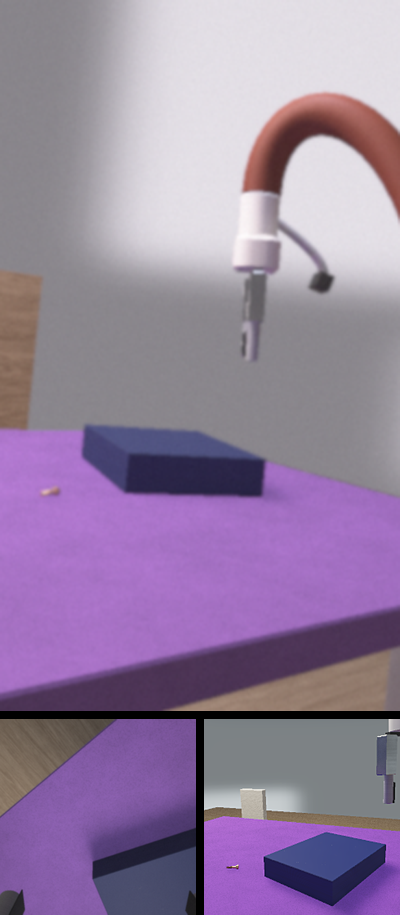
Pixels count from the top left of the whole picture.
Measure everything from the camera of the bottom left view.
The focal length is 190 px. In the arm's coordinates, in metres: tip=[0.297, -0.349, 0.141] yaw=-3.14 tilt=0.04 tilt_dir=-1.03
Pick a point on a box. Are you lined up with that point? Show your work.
Box: at (193, 866)
Where the gripper would land: (100, 823)
Error right in the picture ≈ 0.112 m
Error up in the picture ≈ -0.037 m
Picture right, in the arm's axes = (cos(yaw), sin(yaw)) = (cos(-3.14), sin(-3.14)) = (-1.000, -0.002)
Picture up, in the arm's axes = (-sin(yaw), cos(yaw)) = (0.002, -1.000)
Move = error right × picture right + error up × picture up = 0.112 × (-1.000, -0.002) + (-0.037) × (0.002, -1.000) = (-0.112, 0.037) m
Target = tip + move = (0.297, -0.349) + (-0.112, 0.037) = (0.185, -0.312) m
Length of the move = √((-0.112)² + 0.037²) = 0.118 m
Lined up (within 0.02 m)? 0.118 ≥ 0.02, so no
